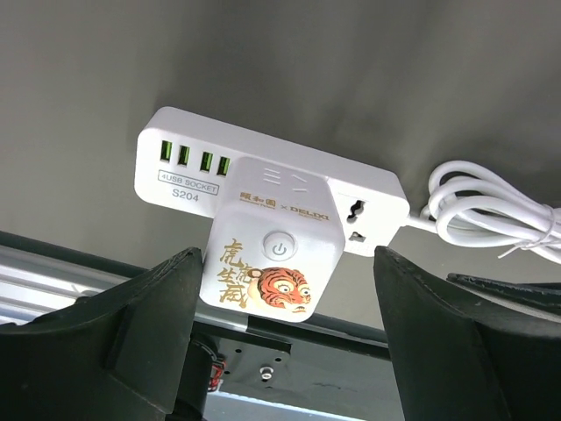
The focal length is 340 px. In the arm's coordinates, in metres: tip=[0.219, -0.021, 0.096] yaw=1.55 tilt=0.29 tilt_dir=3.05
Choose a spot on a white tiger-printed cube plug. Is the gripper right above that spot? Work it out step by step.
White tiger-printed cube plug: pixel (275, 247)
Where the gripper would land: (287, 255)
Gap right in the picture ≈ -0.005 m
Gap up in the picture ≈ 0.005 m
Picture right, in the arm's axes = (cos(yaw), sin(yaw)) = (cos(1.55), sin(1.55)) = (0.021, 1.000)
Picture up, in the arm's axes = (-sin(yaw), cos(yaw)) = (-1.000, 0.021)
Move = gap right * picture right + gap up * picture up = -0.005 * (0.021, 1.000) + 0.005 * (-1.000, 0.021) = (-0.005, -0.005) m
Goal = tip + move = (0.219, -0.021) + (-0.005, -0.005) = (0.214, -0.026) m
Length of the move = sqrt((-0.005)^2 + (-0.005)^2) = 0.007 m
Lined up (within 0.02 m)? 0.007 < 0.02, so yes
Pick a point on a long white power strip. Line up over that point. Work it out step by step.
Long white power strip: pixel (188, 149)
Where the gripper would land: (287, 255)
Gap right in the picture ≈ -0.053 m
Gap up in the picture ≈ 0.023 m
Picture right, in the arm's axes = (cos(yaw), sin(yaw)) = (cos(1.55), sin(1.55)) = (0.021, 1.000)
Picture up, in the arm's axes = (-sin(yaw), cos(yaw)) = (-1.000, 0.021)
Move = gap right * picture right + gap up * picture up = -0.053 * (0.021, 1.000) + 0.023 * (-1.000, 0.021) = (-0.024, -0.053) m
Goal = tip + move = (0.219, -0.021) + (-0.024, -0.053) = (0.195, -0.074) m
Length of the move = sqrt((-0.024)^2 + (-0.053)^2) = 0.058 m
Lined up before the move (within 0.02 m)? 0.058 >= 0.02, so no
